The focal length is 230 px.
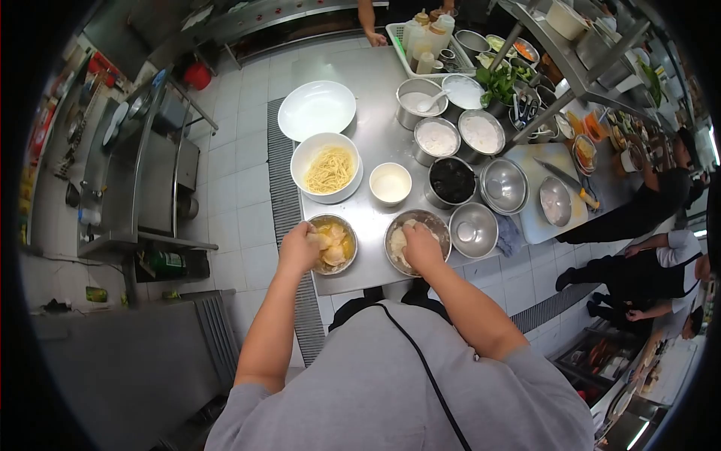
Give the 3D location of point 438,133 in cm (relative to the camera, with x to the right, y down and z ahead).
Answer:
(20.6, -27.6, 66.2)

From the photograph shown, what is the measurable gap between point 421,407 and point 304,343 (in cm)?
140.5

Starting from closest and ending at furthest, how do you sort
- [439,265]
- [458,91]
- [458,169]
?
[439,265], [458,169], [458,91]

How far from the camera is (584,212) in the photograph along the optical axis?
2.112 feet

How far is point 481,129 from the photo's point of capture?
65.4 cm

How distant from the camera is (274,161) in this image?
156.5 cm

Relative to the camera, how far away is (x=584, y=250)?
5.001 ft

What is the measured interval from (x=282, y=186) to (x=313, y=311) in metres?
0.875

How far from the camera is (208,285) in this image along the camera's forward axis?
1.367 meters

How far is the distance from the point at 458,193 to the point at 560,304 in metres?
1.900

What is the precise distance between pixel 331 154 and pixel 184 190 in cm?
153.6

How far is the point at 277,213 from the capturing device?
1.511m

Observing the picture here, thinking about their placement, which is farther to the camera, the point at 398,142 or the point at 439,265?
the point at 398,142

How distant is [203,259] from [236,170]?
29.02 inches

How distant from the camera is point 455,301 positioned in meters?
0.429

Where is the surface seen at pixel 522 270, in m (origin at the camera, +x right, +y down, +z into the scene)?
(1.144, 0.361, 1.467)

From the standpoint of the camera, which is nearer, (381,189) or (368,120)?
(381,189)

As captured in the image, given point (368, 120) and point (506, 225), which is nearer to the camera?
point (506, 225)

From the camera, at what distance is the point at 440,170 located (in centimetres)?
59.5

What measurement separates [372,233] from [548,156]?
0.750 meters

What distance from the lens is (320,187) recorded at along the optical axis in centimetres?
63.6

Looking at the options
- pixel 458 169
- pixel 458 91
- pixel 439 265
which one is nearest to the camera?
pixel 439 265

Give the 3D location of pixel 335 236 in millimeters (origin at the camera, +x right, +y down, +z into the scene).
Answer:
(-99, 37, 615)
